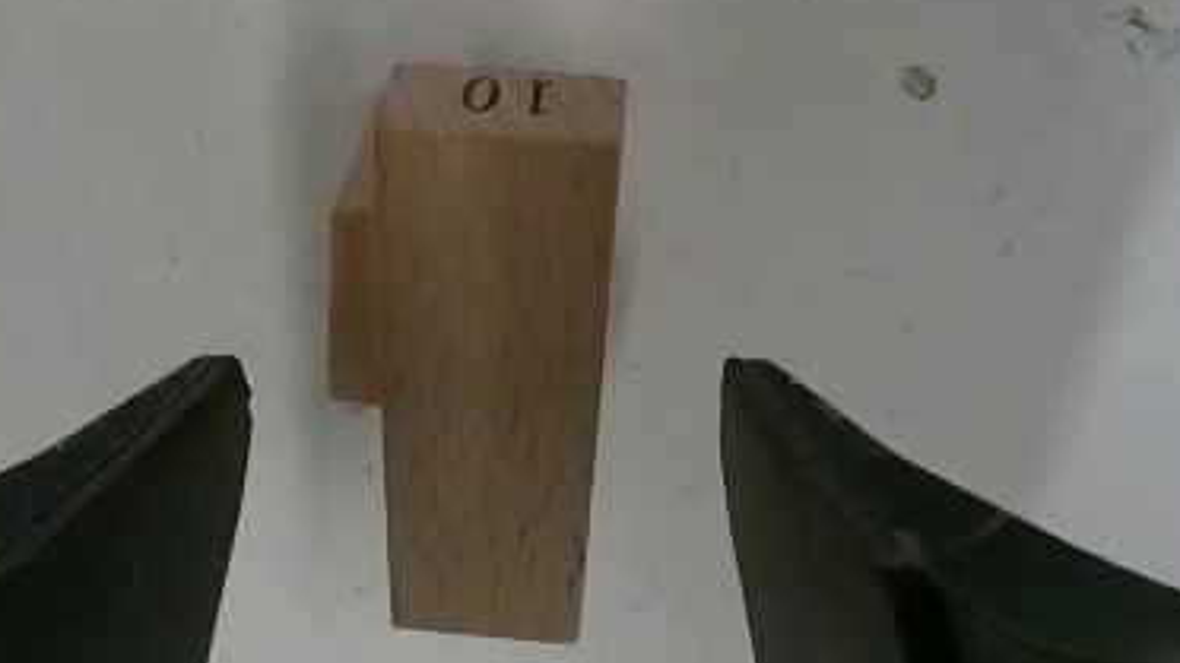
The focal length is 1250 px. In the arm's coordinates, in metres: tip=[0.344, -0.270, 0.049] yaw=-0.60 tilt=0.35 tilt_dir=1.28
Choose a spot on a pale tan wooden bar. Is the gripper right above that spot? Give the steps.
Pale tan wooden bar: at (499, 375)
Going straight down, the gripper lands at: (474, 384)
Error right in the picture ≈ 0.005 m
Error up in the picture ≈ 0.009 m
Picture right, in the arm's axes = (cos(yaw), sin(yaw)) = (cos(-0.60), sin(-0.60)) = (0.825, -0.565)
Picture up, in the arm's axes = (-sin(yaw), cos(yaw)) = (0.565, 0.825)
Move = error right · picture right + error up · picture up = 0.005 · (0.825, -0.565) + 0.009 · (0.565, 0.825) = (0.009, 0.005) m
New position = tip + move = (0.344, -0.270) + (0.009, 0.005) = (0.353, -0.265) m
Distance to move = √(0.009² + 0.005²) = 0.010 m
Lined up (within 0.02 m)? 0.010 < 0.02, so yes
